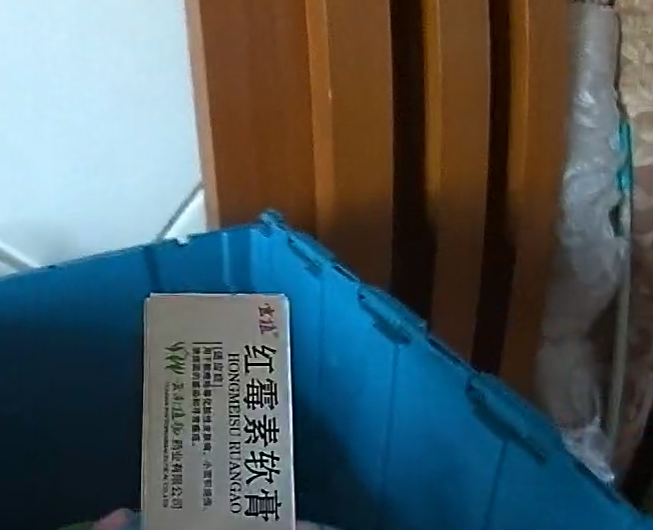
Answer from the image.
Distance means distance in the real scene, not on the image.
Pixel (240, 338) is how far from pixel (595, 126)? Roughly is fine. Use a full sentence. The actual distance between pixel (595, 126) and pixel (240, 338) is close to 81 centimeters.
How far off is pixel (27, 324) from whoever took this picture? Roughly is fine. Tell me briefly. The range from the camera to pixel (27, 324) is 47 centimeters.
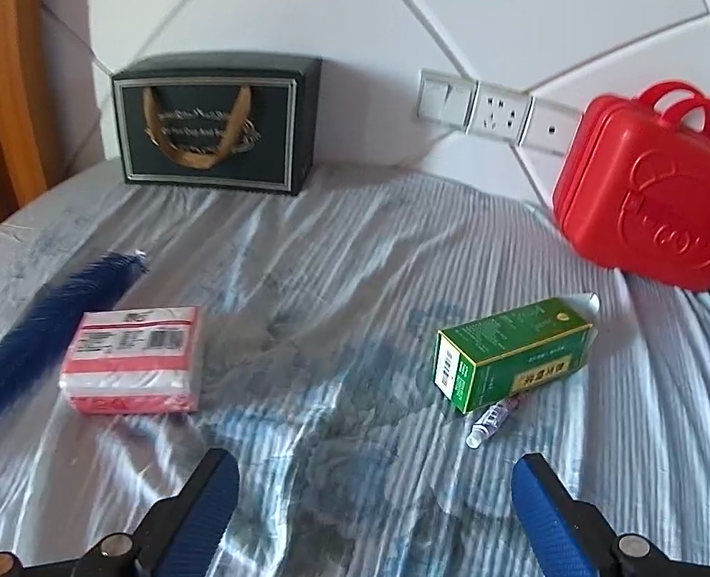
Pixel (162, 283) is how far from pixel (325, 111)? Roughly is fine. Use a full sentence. The actual distance between pixel (325, 111) and pixel (162, 283) is close to 33 centimeters.
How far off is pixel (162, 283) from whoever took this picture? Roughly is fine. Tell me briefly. The range from the camera to pixel (162, 283) is 43 centimeters.
